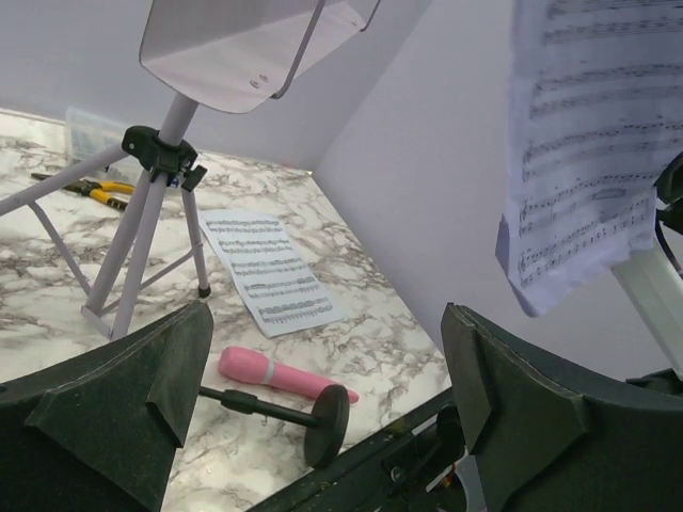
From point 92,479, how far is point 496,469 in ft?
0.28

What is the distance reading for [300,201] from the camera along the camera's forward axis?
1074 mm

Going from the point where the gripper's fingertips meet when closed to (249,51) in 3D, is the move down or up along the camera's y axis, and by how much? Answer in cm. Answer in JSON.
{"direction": "up", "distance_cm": 12.6}

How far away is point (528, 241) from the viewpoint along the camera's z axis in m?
0.30

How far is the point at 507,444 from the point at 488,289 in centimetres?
88.7

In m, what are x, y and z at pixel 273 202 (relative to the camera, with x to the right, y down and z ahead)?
(-0.168, -0.139, 0.987)

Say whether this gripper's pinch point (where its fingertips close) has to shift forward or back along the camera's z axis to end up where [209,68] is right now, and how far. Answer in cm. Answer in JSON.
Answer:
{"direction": "forward", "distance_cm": 3.1}

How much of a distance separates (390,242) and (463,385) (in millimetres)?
975

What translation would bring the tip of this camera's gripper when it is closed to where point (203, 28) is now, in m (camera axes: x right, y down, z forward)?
(-0.055, -0.120, 0.031)

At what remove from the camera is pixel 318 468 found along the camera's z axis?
524 millimetres

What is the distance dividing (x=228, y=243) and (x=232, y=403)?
0.35 meters

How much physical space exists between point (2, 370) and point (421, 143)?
2.978ft

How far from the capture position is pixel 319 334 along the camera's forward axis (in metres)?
0.76

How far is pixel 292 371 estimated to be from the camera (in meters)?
0.61

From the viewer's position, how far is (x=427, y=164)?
3.352 ft

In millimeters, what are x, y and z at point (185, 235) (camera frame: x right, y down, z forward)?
(-279, -45, 728)

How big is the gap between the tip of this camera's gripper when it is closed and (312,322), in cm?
63.1

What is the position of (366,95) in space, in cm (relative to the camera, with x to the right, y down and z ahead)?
(5.8, -44.7, 112.4)

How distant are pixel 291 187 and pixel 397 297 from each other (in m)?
0.40

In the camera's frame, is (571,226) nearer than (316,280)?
Yes

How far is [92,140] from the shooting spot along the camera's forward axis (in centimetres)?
71.2

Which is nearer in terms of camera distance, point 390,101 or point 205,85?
point 205,85

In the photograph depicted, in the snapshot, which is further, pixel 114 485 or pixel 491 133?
pixel 491 133

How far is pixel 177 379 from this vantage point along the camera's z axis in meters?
0.12

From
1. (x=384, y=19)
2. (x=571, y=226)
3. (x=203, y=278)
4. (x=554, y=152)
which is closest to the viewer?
(x=554, y=152)

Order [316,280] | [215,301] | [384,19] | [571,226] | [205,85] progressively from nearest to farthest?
[205,85]
[571,226]
[215,301]
[316,280]
[384,19]

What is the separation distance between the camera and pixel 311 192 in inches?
45.03
